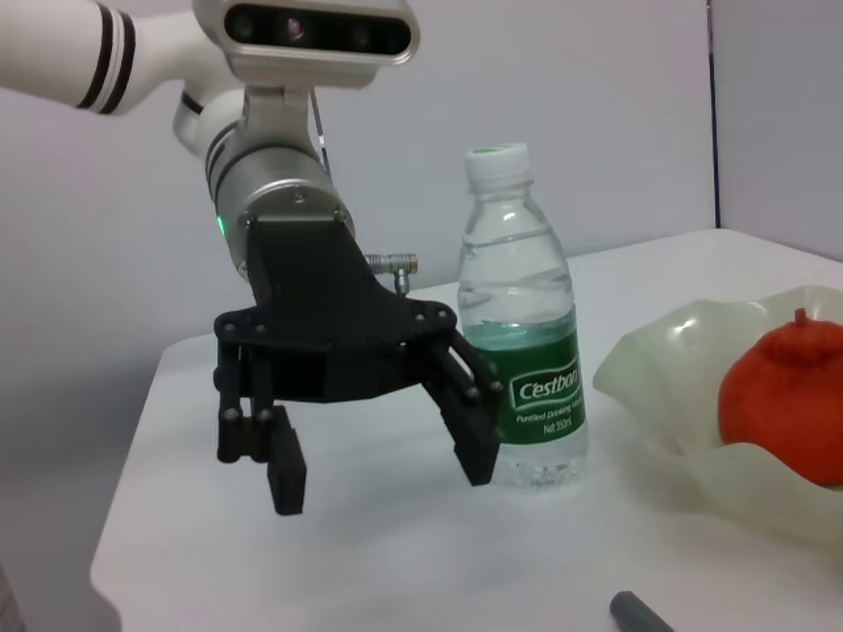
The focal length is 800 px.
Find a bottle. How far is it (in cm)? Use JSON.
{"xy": [516, 290], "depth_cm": 39.2}
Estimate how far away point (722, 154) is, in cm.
83.4
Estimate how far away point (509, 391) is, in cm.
40.4
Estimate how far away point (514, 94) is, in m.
0.80
